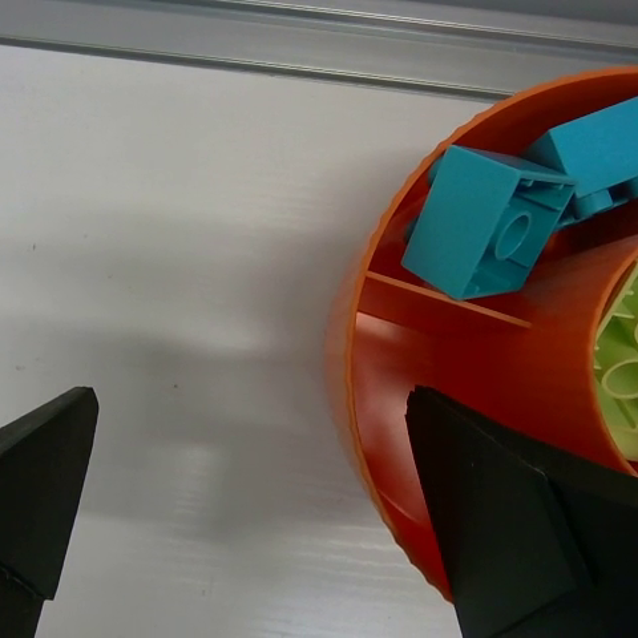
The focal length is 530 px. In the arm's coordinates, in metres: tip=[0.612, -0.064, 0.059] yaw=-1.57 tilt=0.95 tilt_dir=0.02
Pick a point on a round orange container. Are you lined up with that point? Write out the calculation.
Round orange container: at (511, 355)
Where the gripper would land if lowered straight down: (256, 392)
Offset right in the picture ≈ 0.070 m
Offset up in the picture ≈ 0.012 m
Picture right, in the arm's axes = (cos(yaw), sin(yaw)) = (cos(-1.57), sin(-1.57)) = (0.001, -1.000)
Picture up, in the arm's axes = (-sin(yaw), cos(yaw)) = (1.000, 0.001)
Move = offset right × picture right + offset up × picture up = 0.070 × (0.001, -1.000) + 0.012 × (1.000, 0.001) = (0.012, -0.070) m
Target = tip + move = (0.612, -0.064) + (0.012, -0.070) = (0.624, -0.134) m
Length of the move = √(0.012² + (-0.070)²) = 0.071 m
Lined up (within 0.02 m)? 0.071 ≥ 0.02, so no
